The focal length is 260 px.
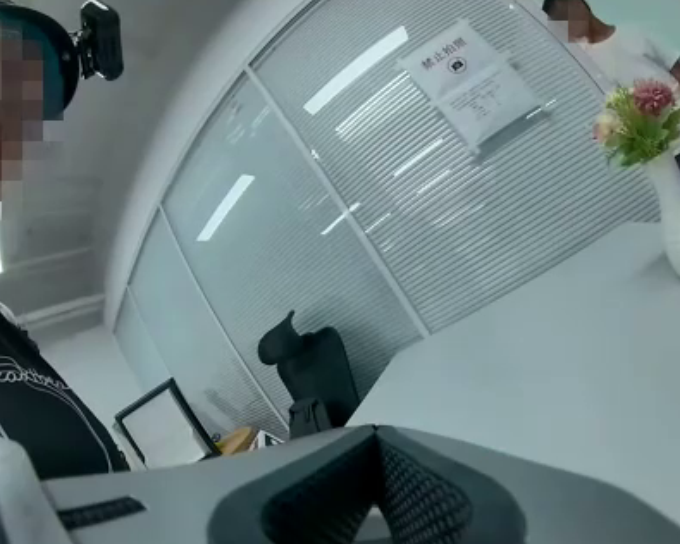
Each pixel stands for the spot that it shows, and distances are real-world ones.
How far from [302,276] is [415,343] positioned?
0.632 metres

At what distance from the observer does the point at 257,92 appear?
1.287 metres

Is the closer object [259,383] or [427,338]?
[427,338]

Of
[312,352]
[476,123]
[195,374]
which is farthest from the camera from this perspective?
[195,374]

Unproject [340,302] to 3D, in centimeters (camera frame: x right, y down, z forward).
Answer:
(-0.2, 14.0, 121.3)

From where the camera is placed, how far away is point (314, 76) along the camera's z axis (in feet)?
3.684

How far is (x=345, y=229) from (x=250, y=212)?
1.894ft

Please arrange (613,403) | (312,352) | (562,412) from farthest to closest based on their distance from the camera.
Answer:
(312,352) > (562,412) > (613,403)

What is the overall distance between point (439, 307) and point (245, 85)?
156.7 centimetres

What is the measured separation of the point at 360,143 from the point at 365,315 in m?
0.750

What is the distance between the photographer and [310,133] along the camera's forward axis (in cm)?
116.6

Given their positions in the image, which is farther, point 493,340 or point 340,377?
point 340,377

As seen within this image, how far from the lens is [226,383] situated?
1.776 m

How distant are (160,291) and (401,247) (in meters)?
2.003

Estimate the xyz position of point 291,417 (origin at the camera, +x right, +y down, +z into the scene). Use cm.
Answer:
(-24.7, 68.1, 112.8)

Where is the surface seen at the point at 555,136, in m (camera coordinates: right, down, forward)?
(0.752, -0.523, 0.709)

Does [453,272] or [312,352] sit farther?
[312,352]

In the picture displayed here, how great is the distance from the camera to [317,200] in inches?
46.96

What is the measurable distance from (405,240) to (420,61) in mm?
748

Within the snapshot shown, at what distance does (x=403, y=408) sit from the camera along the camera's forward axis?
1.847 feet

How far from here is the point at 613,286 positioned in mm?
367

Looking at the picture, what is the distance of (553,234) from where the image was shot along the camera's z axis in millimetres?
756

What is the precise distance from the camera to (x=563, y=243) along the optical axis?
73.9 cm
